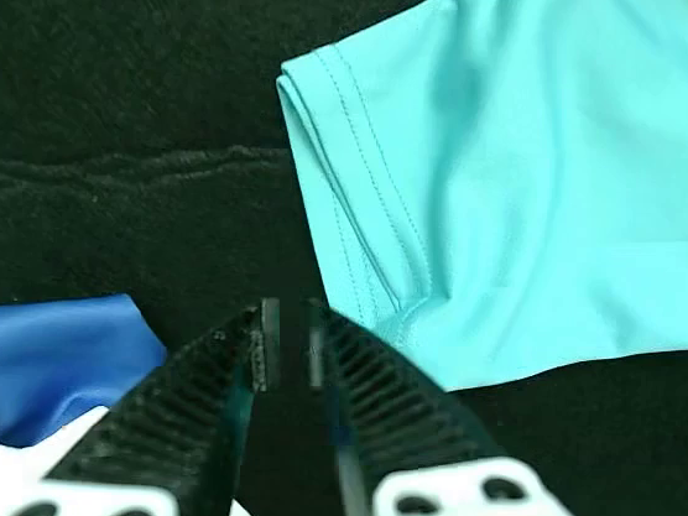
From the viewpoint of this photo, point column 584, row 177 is 19.4 centimetres away.
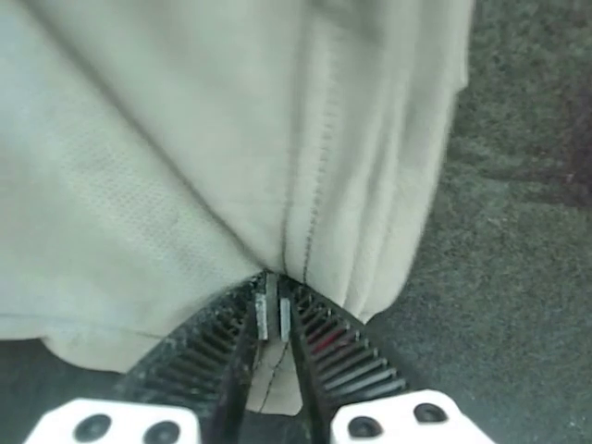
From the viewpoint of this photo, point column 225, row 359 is 9.6 centimetres away.
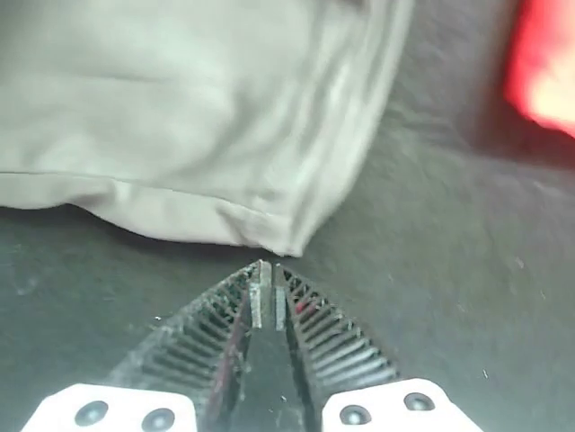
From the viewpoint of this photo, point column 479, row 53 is 18.9 centimetres away.
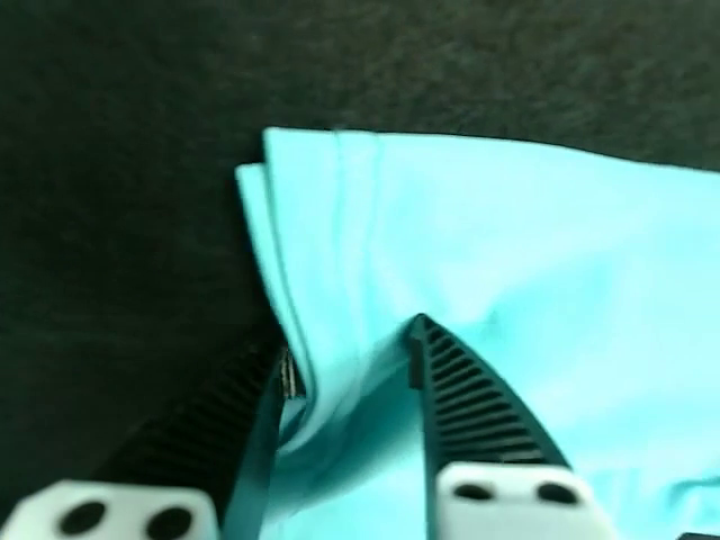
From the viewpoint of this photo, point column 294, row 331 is 12.5 centimetres away.
